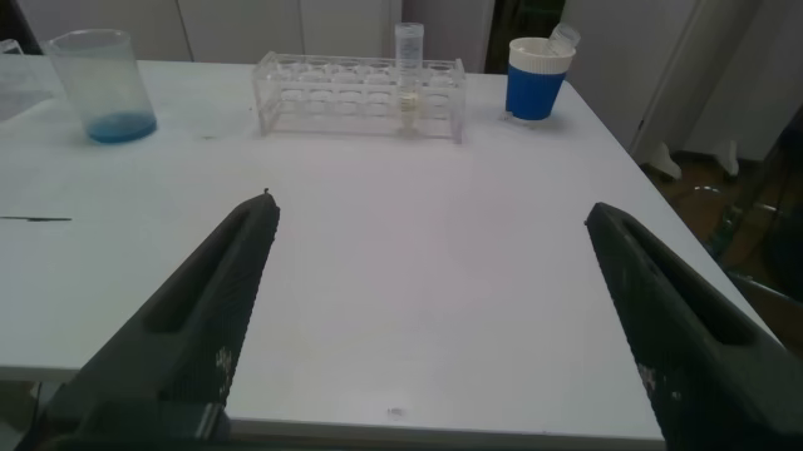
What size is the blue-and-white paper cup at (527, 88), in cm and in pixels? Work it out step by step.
True span ≈ 10.1 cm
Endpoints: (516, 117), (546, 39)
Span in the image = √((546 − 516)² + (117 − 39)²) = 84 px
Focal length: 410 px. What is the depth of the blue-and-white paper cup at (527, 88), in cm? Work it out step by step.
Depth = focal length × true span ÷ span in the image = 410 × 10.1 ÷ 84 = 49.3 cm
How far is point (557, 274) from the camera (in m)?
0.321
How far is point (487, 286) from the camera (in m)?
0.309
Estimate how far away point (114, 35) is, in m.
0.437
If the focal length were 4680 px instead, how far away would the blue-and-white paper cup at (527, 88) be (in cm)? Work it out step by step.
Depth = focal length × true span ÷ span in the image = 4680 × 10.1 ÷ 84 = 562.7 cm
